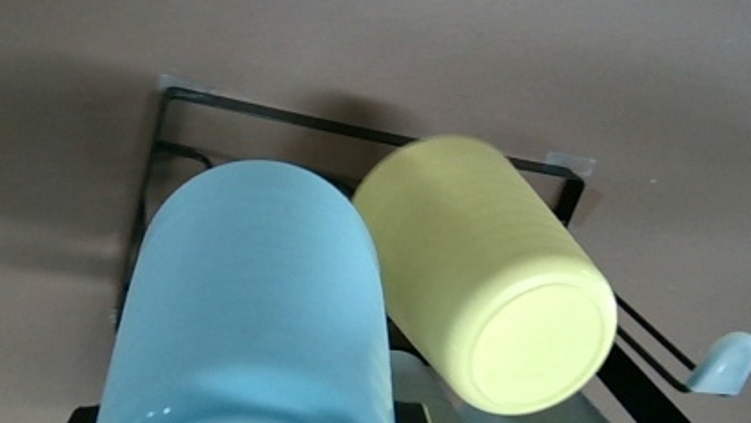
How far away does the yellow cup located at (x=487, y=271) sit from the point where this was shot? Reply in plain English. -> From where the picture was taken, the yellow cup located at (x=487, y=271) is about 23.7 cm away.
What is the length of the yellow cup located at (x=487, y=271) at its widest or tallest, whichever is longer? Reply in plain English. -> At full length, the yellow cup located at (x=487, y=271) measures close to 11.5 cm.
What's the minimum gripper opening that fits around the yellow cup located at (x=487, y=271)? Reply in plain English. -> A gripper closing on the yellow cup located at (x=487, y=271) needs an opening of about 7.1 cm.
